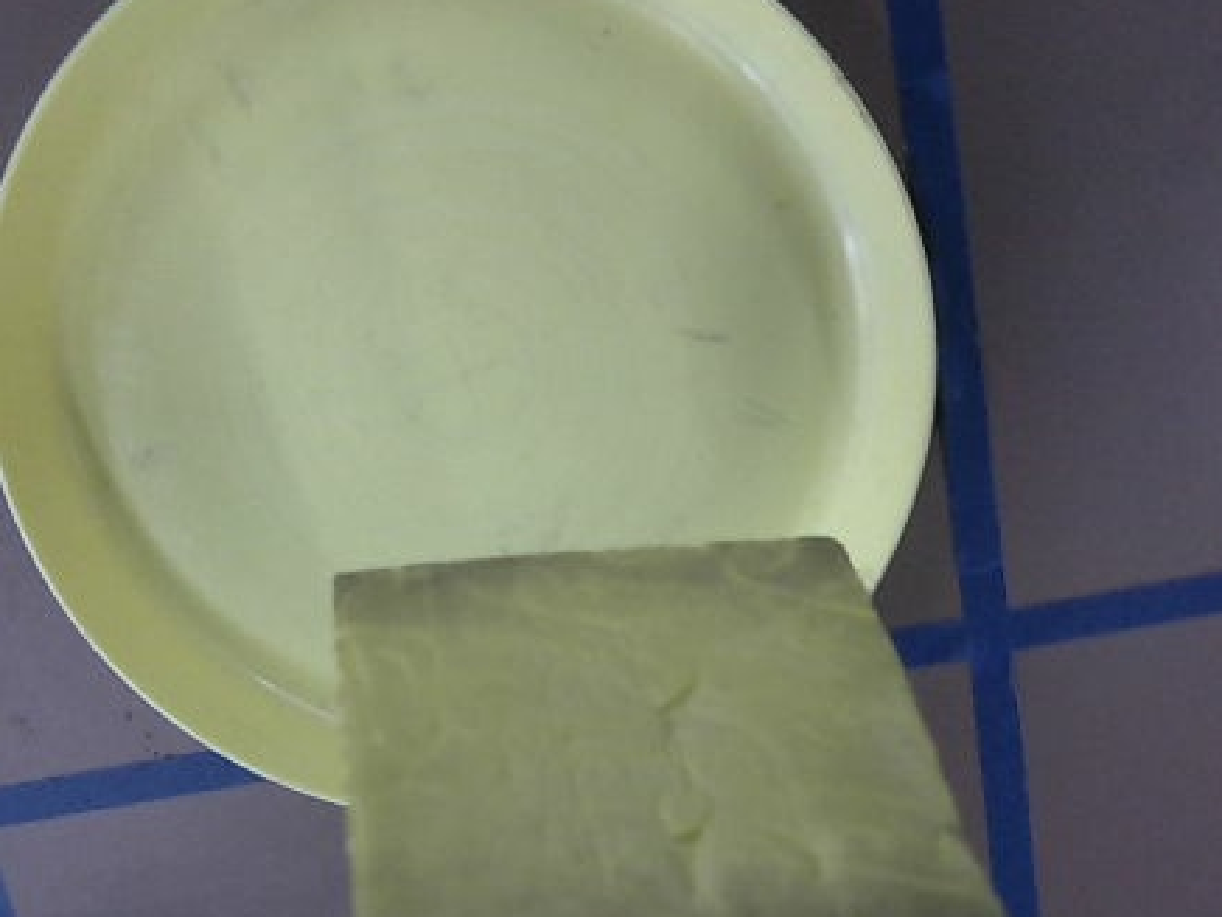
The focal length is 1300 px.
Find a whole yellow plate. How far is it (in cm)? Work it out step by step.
Location: (444, 222)
Opposite edges: (1, 473), (866, 124)
Apparent size = sqrt((866 - 1)^2 + (473 - 124)^2) = 933 px
True size ≈ 18.0 cm
Distance = focal length * true size / apparent size = 1300 * 18.0 / 933 = 25.1 cm
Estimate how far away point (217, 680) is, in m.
0.272
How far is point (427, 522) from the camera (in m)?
0.274
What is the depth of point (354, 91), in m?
0.249
